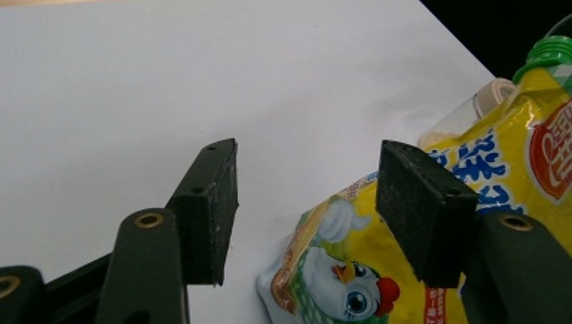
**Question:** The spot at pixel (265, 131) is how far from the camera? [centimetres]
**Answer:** approx. 28.8 centimetres

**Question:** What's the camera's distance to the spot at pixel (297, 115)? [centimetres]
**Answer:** approx. 31.5 centimetres

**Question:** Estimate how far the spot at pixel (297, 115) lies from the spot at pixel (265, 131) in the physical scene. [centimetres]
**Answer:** approx. 4.5 centimetres

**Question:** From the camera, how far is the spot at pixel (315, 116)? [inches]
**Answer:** approx. 12.8 inches

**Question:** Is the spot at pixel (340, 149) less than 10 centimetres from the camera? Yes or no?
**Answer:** no

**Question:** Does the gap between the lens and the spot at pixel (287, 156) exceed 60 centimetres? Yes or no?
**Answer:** no

